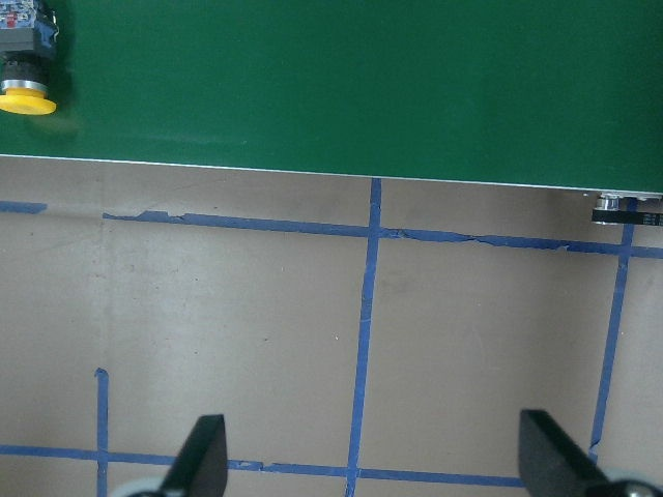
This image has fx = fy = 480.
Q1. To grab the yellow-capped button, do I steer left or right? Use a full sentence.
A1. With respect to the fingers, the yellow-capped button is located on the left.

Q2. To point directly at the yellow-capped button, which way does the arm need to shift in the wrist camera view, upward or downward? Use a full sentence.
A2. To point right at the yellow-capped button, the image-frame shift for the gripper is up.

